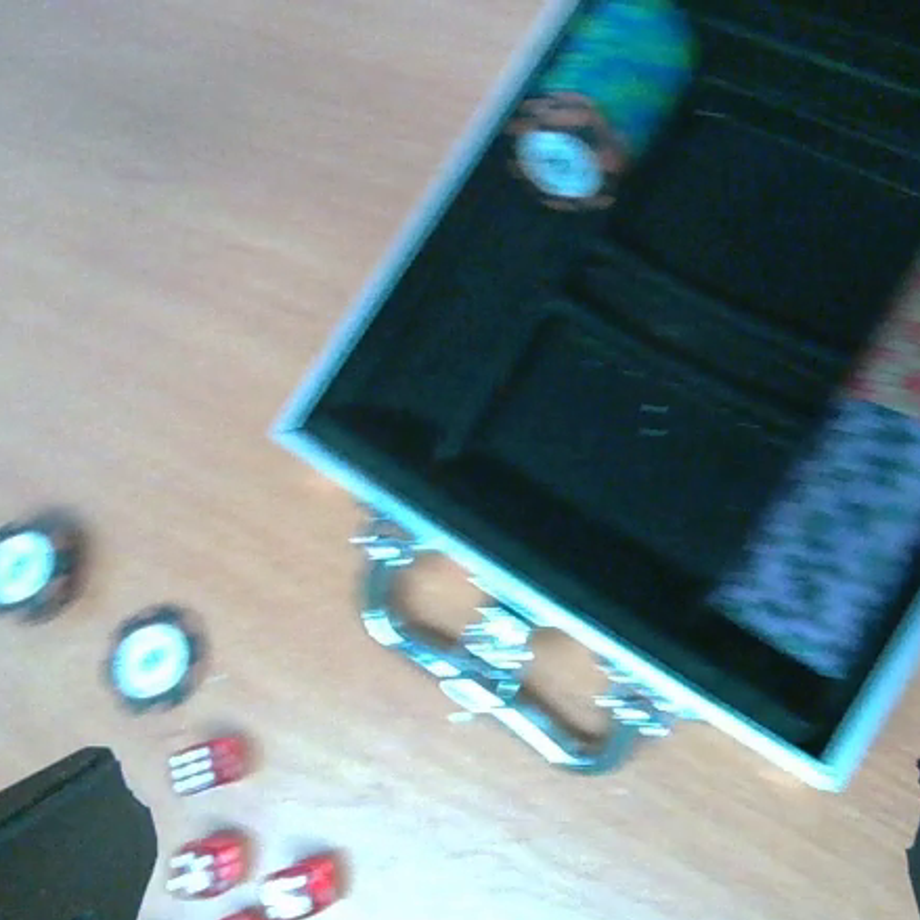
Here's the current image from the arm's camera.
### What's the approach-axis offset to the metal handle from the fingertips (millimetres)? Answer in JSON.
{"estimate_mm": 153}

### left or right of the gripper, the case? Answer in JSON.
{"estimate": "left"}

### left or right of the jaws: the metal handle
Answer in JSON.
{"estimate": "left"}

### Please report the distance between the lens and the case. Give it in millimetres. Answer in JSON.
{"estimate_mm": 284}

